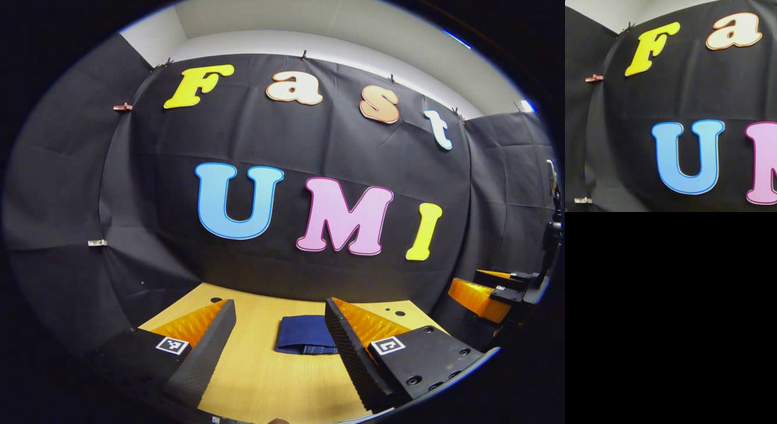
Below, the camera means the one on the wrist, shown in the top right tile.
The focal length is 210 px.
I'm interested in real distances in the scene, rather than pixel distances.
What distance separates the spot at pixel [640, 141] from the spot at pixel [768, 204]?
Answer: 64.7 cm
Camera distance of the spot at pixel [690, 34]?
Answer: 102.1 cm
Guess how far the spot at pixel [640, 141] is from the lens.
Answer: 96.3 cm
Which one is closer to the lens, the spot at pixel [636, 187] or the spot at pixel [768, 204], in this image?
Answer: the spot at pixel [768, 204]
